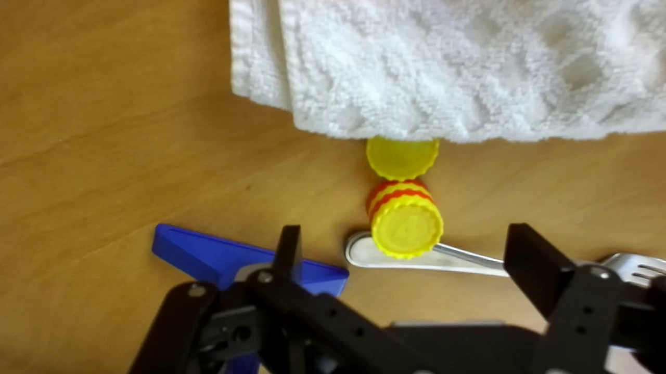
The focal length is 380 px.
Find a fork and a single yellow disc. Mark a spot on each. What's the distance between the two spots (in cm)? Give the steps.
Fork: pixel (631, 265), depth ≈ 21.6 cm
Single yellow disc: pixel (402, 155), depth ≈ 16.8 cm
Offset in the image plane ≈ 15.0 cm
Depth offset = 21.6 - 16.8 = 4.8 cm
Total distance = sqrt(offset in the image plane^2 + depth offset^2) = sqrt(15.0^2 + 4.8^2) = 15.7 cm
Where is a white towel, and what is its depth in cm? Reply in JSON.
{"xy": [447, 67], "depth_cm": 13.6}
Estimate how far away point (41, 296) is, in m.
0.211
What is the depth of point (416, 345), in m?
0.087
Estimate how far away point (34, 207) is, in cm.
18.1
